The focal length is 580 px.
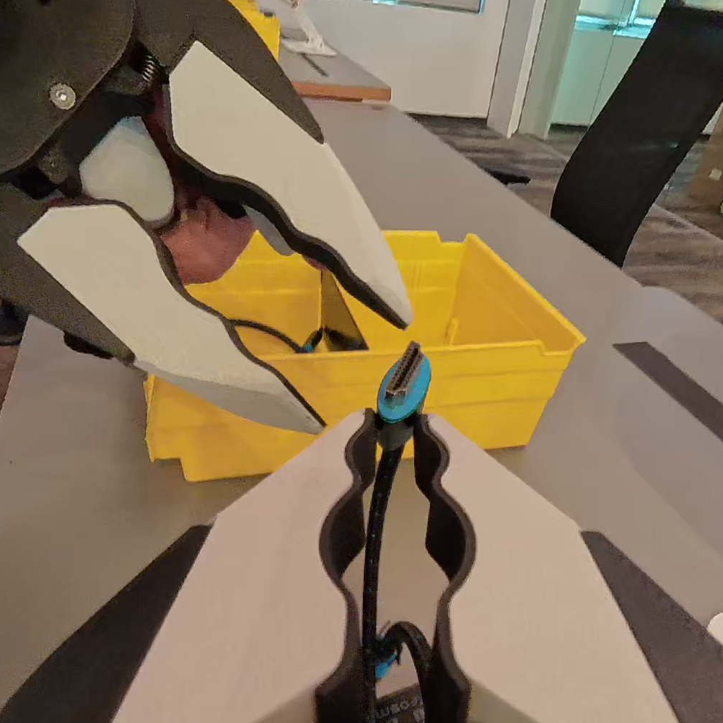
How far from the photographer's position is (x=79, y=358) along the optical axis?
52.2cm

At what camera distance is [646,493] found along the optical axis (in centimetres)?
42.3

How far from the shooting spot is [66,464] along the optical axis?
15.99 inches

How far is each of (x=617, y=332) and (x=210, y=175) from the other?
1.938 ft

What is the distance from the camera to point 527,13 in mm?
4921

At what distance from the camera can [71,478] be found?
0.394m

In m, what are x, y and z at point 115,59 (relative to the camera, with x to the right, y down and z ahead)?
(-0.062, -0.073, 0.171)

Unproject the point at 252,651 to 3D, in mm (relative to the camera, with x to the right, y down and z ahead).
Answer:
(-14, 37, 69)

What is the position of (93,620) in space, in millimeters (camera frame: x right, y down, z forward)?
(-36, 35, 74)

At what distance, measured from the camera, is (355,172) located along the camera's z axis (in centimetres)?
115.8

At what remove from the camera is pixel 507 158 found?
14.900ft

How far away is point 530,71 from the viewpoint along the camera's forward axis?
513.3cm

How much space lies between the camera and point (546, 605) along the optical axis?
0.243ft

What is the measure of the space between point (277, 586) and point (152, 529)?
0.312m
